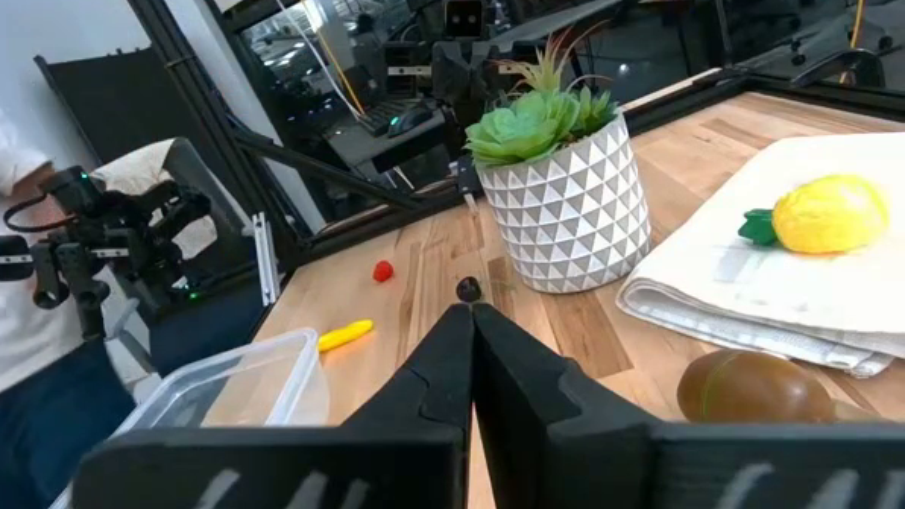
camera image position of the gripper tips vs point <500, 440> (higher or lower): higher
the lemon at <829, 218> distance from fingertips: 294 millimetres
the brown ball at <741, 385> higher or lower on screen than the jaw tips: lower
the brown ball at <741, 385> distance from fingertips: 185 millimetres
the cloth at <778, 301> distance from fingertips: 276 millimetres
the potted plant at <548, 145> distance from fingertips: 295 millimetres
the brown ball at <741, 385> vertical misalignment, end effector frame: 87 millimetres down
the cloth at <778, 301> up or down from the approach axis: down
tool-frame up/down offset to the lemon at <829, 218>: 35 millimetres down
